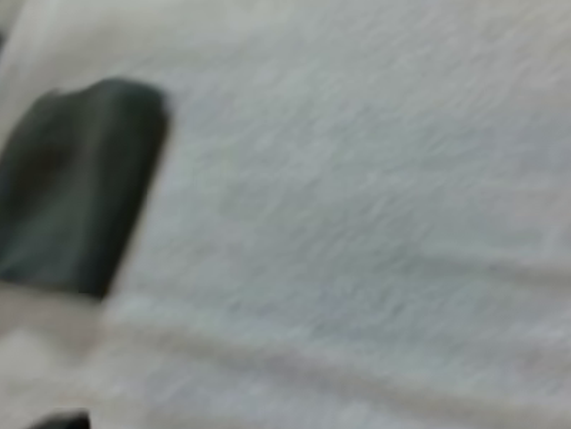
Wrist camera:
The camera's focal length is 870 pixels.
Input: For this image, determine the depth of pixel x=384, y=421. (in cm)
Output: 40 cm
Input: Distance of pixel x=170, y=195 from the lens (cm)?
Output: 57 cm
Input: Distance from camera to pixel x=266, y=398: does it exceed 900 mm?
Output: no
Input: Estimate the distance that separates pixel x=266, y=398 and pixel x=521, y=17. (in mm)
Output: 240 mm
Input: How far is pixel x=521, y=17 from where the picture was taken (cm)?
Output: 45 cm
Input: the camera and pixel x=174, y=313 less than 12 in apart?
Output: no
